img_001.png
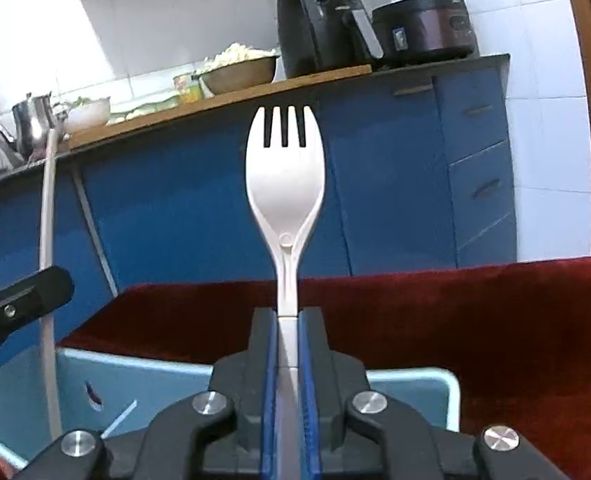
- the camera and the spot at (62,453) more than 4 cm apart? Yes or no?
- yes
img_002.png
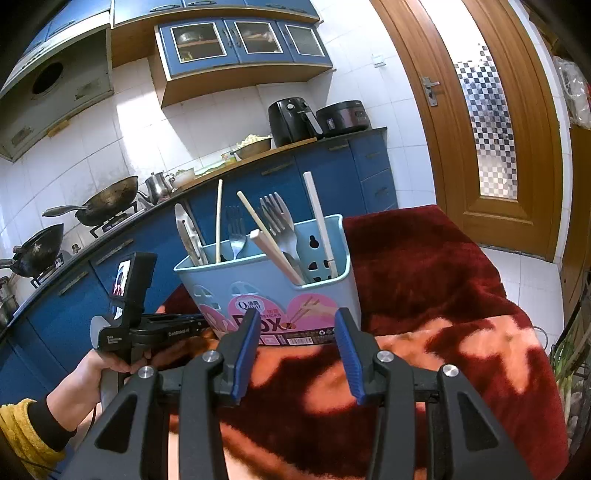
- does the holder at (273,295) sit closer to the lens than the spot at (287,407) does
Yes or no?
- no
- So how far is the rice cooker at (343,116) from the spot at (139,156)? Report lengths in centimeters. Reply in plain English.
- My estimate is 115.6 cm.
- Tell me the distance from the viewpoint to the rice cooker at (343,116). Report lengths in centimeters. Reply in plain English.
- 112.9 cm, roughly.
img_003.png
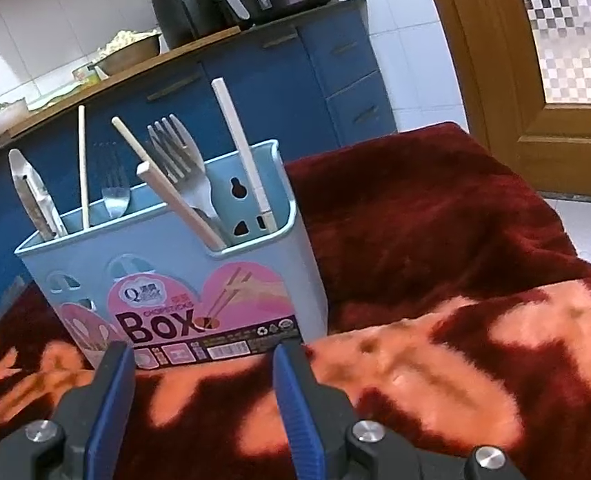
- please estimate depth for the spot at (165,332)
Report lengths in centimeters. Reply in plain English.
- I'd say 25.4 cm.
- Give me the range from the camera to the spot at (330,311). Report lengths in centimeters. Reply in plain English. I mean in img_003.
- That's 29.7 cm.
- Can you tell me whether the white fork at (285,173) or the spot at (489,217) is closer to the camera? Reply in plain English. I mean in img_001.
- Should be the white fork at (285,173).
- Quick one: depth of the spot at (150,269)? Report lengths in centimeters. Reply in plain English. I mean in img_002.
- The camera is 21.1 cm from the spot at (150,269).
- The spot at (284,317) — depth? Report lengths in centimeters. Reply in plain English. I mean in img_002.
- I'd say 21.2 cm.
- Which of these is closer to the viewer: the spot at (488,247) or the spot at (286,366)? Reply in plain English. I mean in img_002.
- The spot at (286,366).
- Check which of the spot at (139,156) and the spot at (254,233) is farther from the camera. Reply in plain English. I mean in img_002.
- My answer is the spot at (139,156).
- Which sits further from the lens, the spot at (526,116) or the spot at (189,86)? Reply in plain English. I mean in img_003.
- Looks like the spot at (526,116).
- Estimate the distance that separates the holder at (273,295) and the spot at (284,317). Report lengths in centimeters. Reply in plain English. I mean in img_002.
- It comes to 2.7 cm.
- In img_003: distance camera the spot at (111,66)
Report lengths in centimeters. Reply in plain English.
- Looks like 97.5 cm.
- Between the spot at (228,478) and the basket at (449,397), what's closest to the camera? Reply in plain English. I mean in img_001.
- The spot at (228,478), by the look of it.
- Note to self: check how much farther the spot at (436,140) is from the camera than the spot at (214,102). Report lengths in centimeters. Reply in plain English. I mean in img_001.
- 36.8 cm.
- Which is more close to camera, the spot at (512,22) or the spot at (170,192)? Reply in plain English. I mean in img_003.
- The spot at (170,192) is nearer.
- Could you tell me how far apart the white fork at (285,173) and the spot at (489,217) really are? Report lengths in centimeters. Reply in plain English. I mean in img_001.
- It comes to 124.9 cm.
